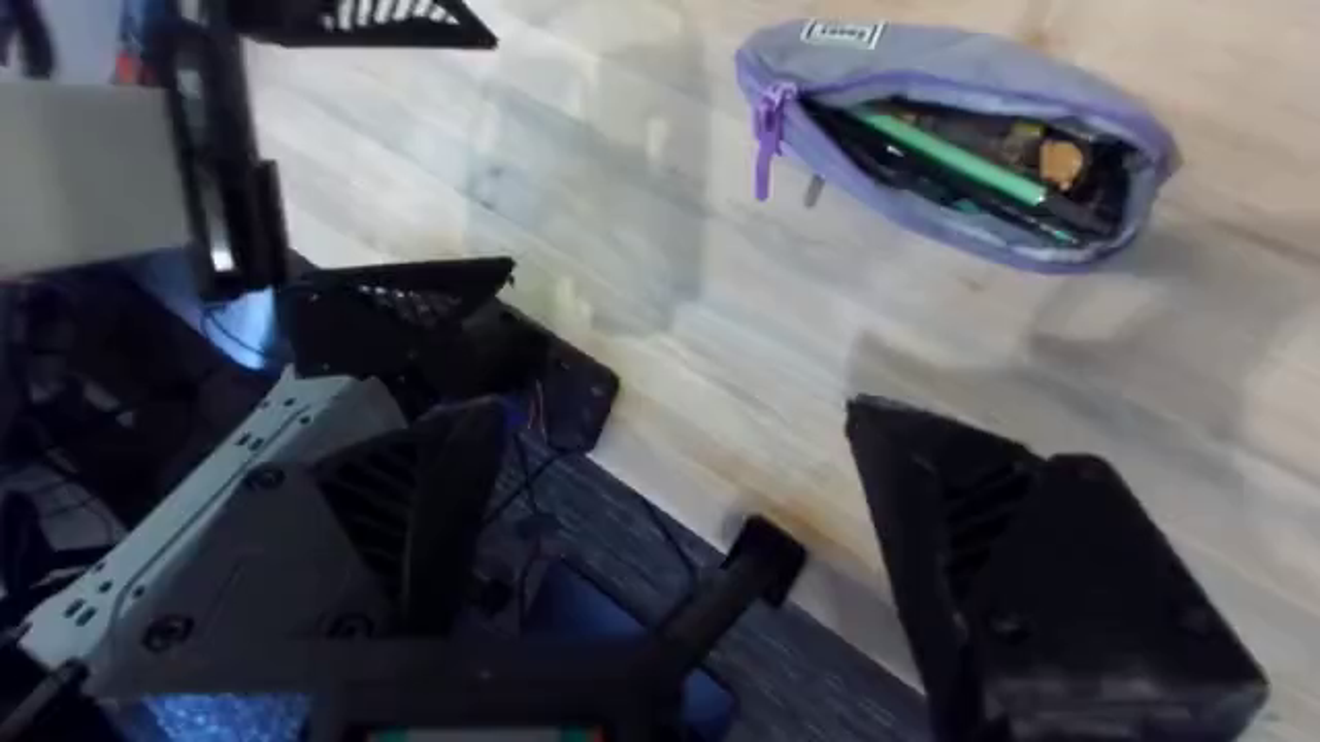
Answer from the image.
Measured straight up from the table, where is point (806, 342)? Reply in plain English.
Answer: Its height is 0 millimeters.
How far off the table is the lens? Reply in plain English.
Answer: It's 451 millimeters up.
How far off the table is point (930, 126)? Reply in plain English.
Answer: Its height is 46 millimeters.
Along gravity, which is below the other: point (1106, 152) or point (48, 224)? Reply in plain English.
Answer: Point (1106, 152) is lower.
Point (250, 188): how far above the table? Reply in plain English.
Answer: It's 270 millimeters up.
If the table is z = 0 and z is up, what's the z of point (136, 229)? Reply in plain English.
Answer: Its height is 310 millimeters.
